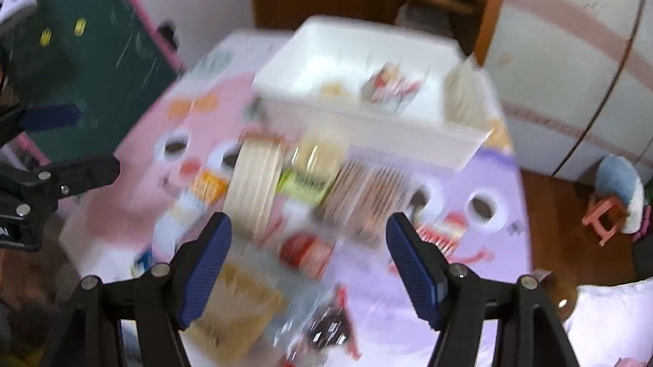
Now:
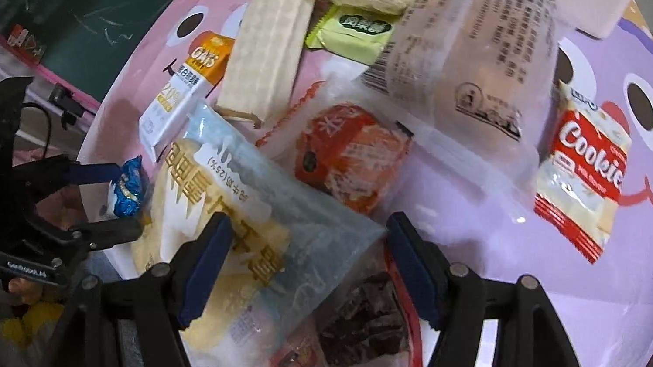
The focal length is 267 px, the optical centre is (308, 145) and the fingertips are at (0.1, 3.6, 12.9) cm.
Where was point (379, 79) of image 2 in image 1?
[320, 219]
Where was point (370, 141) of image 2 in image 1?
[317, 248]
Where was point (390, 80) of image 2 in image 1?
[325, 220]
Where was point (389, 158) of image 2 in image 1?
[325, 255]
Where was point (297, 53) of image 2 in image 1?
[272, 199]
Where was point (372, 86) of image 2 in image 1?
[315, 222]
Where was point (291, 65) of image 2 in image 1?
[269, 206]
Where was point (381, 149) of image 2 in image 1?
[322, 251]
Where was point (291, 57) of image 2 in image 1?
[269, 201]
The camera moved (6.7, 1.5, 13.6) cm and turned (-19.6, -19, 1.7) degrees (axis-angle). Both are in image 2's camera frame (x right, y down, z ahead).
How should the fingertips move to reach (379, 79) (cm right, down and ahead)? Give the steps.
Same point in image 1: (320, 219)
Lens distortion: too large to triangulate
Depth: about 11.6 cm
Right of the camera: about 3.2 cm
Down from the camera: about -3.0 cm
Offset = (right, down, depth) - fingertips = (3.2, -3.0, 11.6) - (0.1, 3.6, 12.9) = (3.1, -6.6, -1.3) cm
Would closing now pinch that exact spot? no
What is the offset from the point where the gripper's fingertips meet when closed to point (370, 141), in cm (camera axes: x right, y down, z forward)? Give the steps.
Same point in image 1: (317, 248)
Lens distortion: small
With the camera's turn undone = (317, 248) rotated by (19.6, 19, -1.7) degrees = (409, 153)
Shift in x = 409 - 370 = 39 px
Pixels from centre = 409 - 308 = 101 px
Depth = (focal length * move right - pixels from centre * move ahead) / shift = (267 * 6.7 - 101 * 13.6) / 39 = (1788.9 - 1373.6) / 39 = 415.3 / 39 = 10.6 cm
Right of the camera = (x - centre x) * depth / focal length = (370 - 308) * 10.6 / 267 = 2.5 cm
Down from the camera = (y - centre y) * depth / focal length = (141 - 145) * 10.6 / 267 = -0.2 cm
Offset = (right, down, depth) - fingertips = (2.5, -0.2, 10.6) - (0.1, 3.6, 12.9) = (2.4, -3.8, -2.3) cm
Would closing now pinch that exact spot? no
